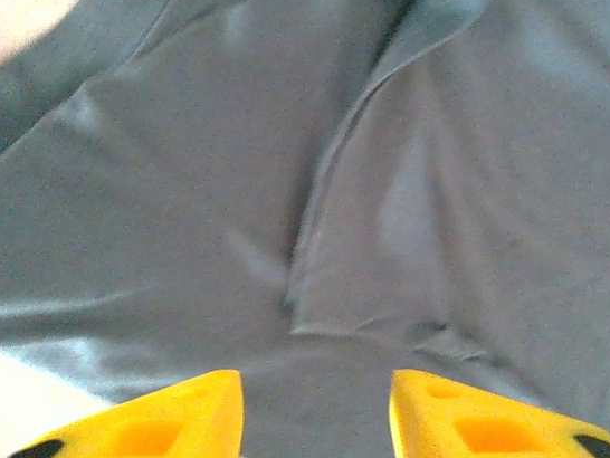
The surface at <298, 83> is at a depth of 195 mm.
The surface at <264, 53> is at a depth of 186 mm.
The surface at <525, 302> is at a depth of 294 mm.
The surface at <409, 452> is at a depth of 79 mm.
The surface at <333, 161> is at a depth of 211 mm.
